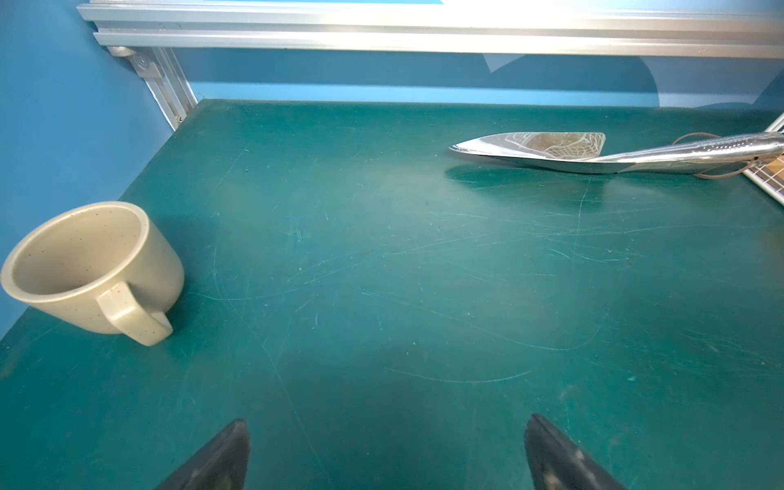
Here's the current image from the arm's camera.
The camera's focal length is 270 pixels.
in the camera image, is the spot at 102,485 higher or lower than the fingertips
lower
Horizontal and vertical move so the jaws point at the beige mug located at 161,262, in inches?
5.2 inches to the left / 0.7 inches up
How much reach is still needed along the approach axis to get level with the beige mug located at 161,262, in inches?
3.4 inches
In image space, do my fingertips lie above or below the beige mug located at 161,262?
below
